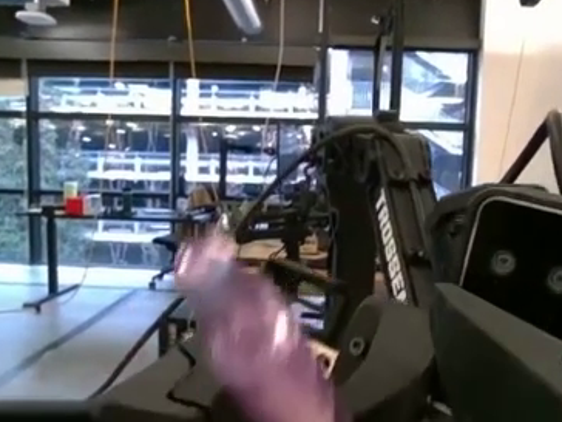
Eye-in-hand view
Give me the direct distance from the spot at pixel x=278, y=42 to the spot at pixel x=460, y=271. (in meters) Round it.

4.0 m.

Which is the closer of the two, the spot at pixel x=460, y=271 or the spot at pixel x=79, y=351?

The spot at pixel x=460, y=271.

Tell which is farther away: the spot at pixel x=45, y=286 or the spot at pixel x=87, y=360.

The spot at pixel x=45, y=286.

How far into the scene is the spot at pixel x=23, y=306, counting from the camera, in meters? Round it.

4.0 m.

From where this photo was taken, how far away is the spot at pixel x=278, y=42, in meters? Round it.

3.9 m.

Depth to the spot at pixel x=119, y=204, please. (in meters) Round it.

4.3 m.

